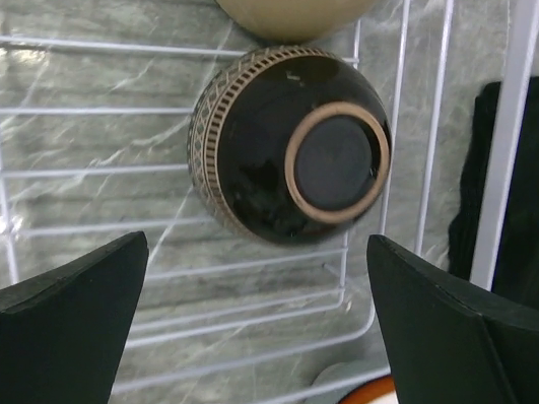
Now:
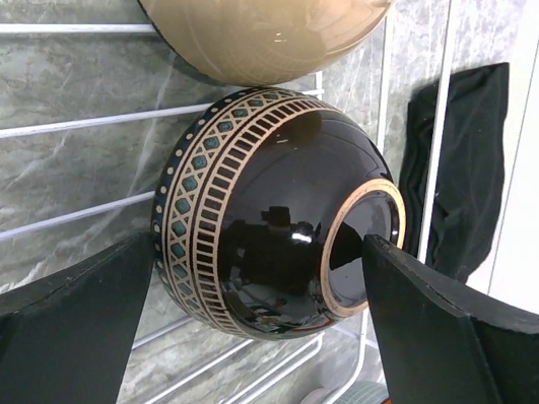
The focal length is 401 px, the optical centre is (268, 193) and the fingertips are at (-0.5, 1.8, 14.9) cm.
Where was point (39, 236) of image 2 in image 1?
[121, 131]
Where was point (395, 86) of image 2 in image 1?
[458, 78]
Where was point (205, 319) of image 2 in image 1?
[213, 207]
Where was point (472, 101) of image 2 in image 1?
out of view
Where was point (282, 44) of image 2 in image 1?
out of view
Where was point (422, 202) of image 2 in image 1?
[482, 198]
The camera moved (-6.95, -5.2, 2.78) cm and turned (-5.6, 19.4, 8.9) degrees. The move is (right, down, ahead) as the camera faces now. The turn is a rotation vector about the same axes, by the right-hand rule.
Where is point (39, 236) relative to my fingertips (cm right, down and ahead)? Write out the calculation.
In image 1: (121, 131)
Lens distortion: small
Without the rotation = (121, 131) rotated by (5.6, -19.4, -8.9) degrees = (-82, 113)
Parallax in y = 113 - 236 = -123 px
Pixels from centre = 113 - 193 = -80 px
Depth = (focal length · move down - pixels from centre · move ahead) / parallax = (401 · (-5.2) - (-80) · 2.78) / (-123) = (-2085.2 - (-222.4)) / (-123) = -1862.8 / (-123) = 15.1 cm
Right of the camera = (x - centre x) · depth / focal length = (39 - 268) · 15.1 / 401 = -8.6 cm
Down from the camera = (y - centre y) · depth / focal length = (236 - 193) · 15.1 / 401 = 1.6 cm
From the fingertips = (right, down, depth) - fingertips = (-8.6, 1.6, 15.1) - (-0.5, 1.8, 14.9) = (-8.1, -0.2, 0.2) cm
Between the fingers? no
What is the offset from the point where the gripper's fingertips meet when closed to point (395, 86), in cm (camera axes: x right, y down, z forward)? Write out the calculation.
In image 1: (458, 78)
Lens distortion: small
Without the rotation = (458, 78) rotated by (5.6, -19.4, -8.9) degrees = (293, 29)
Parallax in x = 293 - 395 = -102 px
Pixels from centre = 293 - 268 = 25 px
Depth = (focal length · move right - pixels from centre · move ahead) / parallax = (401 · (-6.95) - 25 · 2.78) / (-102) = (-2786.95 - 69.5) / (-102) = -2856.45 / (-102) = 28.0 cm
Right of the camera = (x - centre x) · depth / focal length = (395 - 268) · 28.0 / 401 = 8.9 cm
Down from the camera = (y - centre y) · depth / focal length = (86 - 193) · 28.0 / 401 = -7.5 cm
From the fingertips = (right, down, depth) - fingertips = (8.9, -7.5, 28.0) - (-0.5, 1.8, 14.9) = (9.4, -9.3, 13.1) cm
Between the fingers? no
